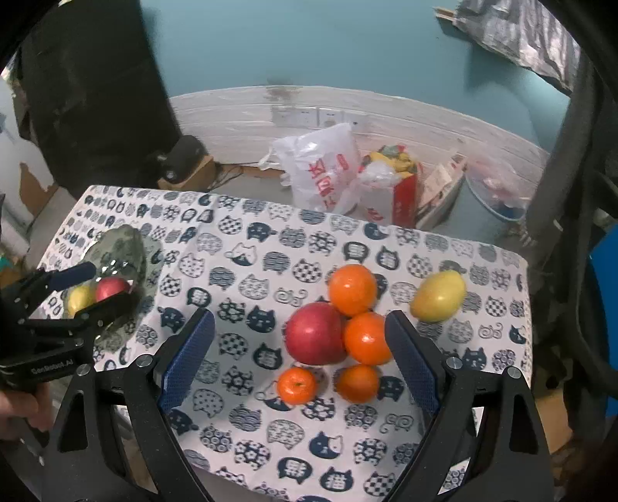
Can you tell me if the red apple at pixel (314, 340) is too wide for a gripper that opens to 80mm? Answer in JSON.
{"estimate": false}
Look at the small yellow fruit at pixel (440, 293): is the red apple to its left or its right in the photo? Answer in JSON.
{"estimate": "left"}
